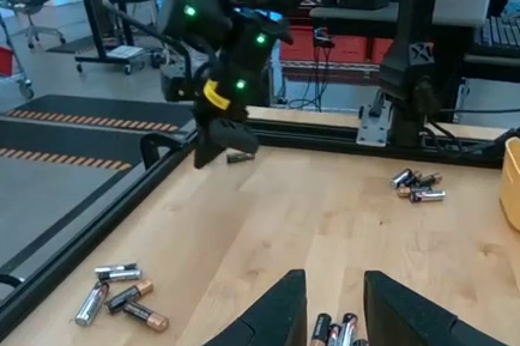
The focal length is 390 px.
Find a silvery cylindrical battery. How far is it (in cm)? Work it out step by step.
Location: (94, 301)
Edge pixels: (80, 325), (104, 282)
Span in pixels = √((104 − 80)² + (325 − 282)²) = 49 px
Actual span ≈ 4.9 cm
Depth = focal length × actual span ÷ span in pixels = 390 × 4.9 ÷ 49 = 39.0 cm
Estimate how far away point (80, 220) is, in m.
1.940
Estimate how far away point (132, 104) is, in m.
3.299
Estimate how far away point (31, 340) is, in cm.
36.0
